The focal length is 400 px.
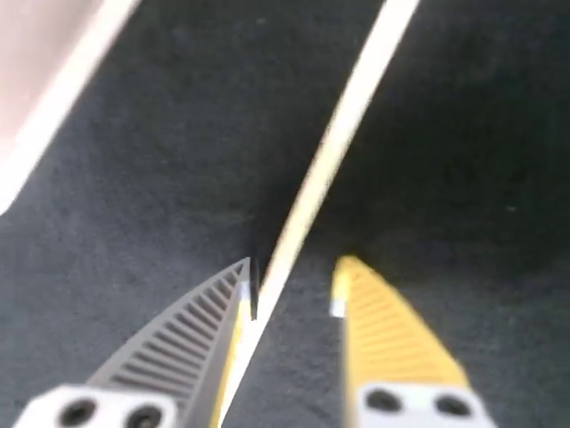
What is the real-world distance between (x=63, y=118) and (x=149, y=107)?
29 mm

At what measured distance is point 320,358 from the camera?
5.55 inches

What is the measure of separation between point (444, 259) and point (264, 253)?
0.055 m

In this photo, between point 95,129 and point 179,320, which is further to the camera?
point 95,129

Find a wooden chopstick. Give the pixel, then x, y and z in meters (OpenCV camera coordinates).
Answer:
[331, 147], at (0.016, -0.018, 0.115)

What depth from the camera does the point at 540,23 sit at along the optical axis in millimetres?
97

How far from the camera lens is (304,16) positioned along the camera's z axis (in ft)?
0.347

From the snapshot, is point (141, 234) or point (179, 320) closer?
point (179, 320)

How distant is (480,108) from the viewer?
10.5 centimetres

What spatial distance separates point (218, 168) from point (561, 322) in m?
0.113

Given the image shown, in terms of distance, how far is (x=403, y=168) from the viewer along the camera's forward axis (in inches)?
4.48

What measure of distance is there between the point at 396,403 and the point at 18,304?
0.146 metres

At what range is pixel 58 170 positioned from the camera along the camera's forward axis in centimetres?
13.3

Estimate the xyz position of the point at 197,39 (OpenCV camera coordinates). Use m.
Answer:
(-0.022, -0.047, 0.112)

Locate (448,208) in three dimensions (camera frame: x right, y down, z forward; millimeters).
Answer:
(49, 0, 115)

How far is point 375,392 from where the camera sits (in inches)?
2.97

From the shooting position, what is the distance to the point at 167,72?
0.116 m

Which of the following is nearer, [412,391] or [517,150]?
[412,391]
